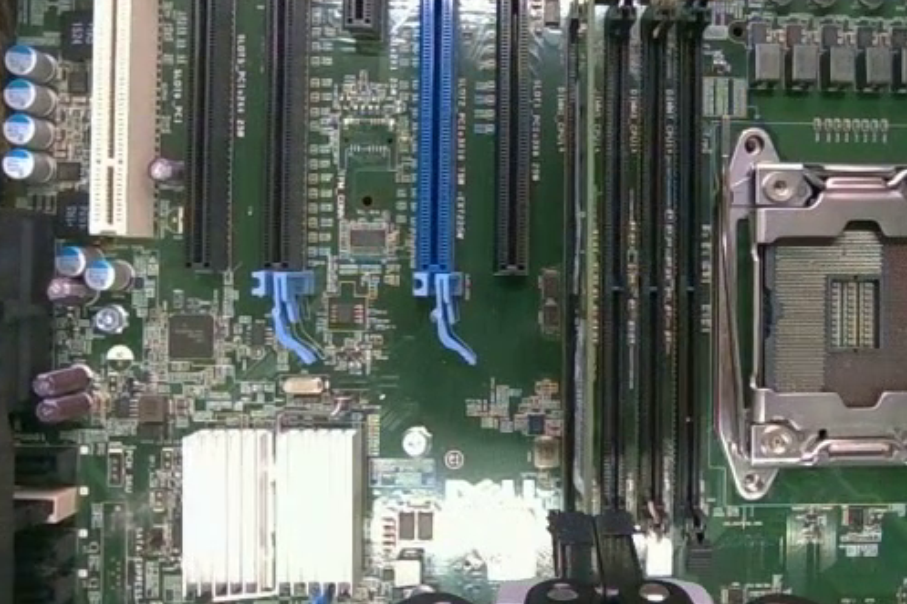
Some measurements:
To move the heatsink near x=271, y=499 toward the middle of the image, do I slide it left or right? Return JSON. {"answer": "right"}
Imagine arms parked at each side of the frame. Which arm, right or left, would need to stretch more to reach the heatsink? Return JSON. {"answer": "right"}
